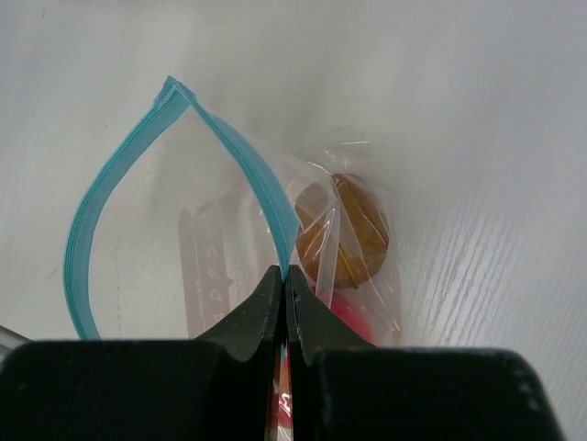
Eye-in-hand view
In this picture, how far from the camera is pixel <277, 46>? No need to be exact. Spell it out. Ten inches
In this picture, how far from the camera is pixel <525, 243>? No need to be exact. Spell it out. Nine inches
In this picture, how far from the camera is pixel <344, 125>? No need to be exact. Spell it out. Ten inches
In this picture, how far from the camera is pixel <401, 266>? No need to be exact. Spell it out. Nine inches
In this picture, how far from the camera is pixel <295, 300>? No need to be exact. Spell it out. Four inches
